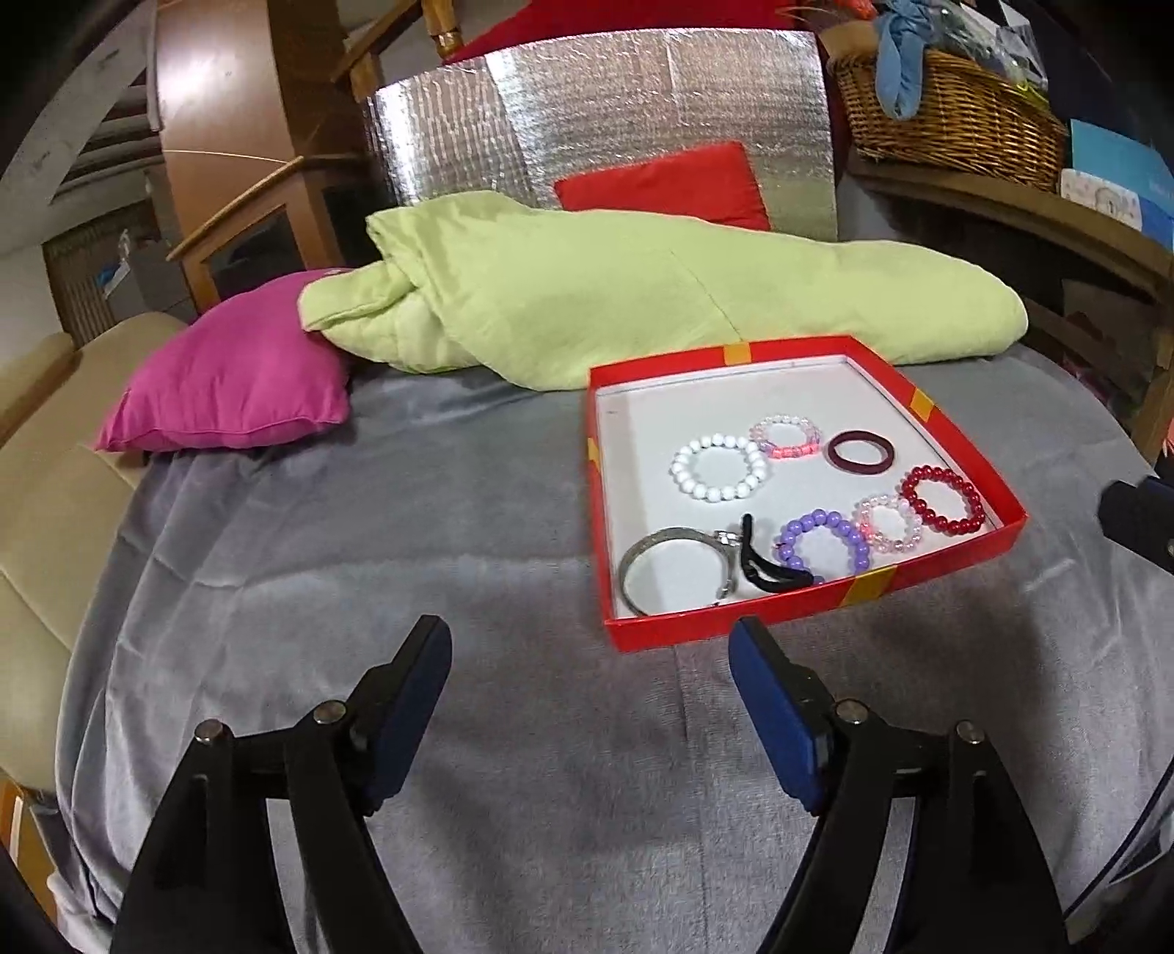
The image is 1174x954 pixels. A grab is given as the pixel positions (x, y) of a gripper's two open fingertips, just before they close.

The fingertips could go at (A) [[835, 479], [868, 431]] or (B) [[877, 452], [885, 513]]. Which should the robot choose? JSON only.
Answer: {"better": "A", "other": "slips"}

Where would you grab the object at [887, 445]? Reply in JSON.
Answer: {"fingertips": [[823, 428], [903, 489]]}

